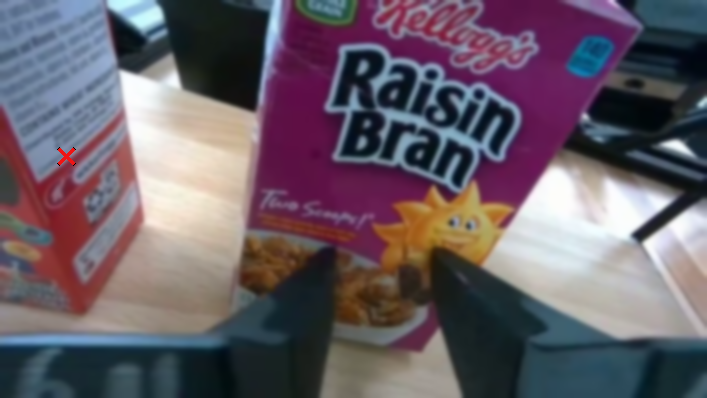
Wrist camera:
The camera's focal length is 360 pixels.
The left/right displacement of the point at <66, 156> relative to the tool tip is 8.3 cm left.
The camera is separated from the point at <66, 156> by 8.9 cm.
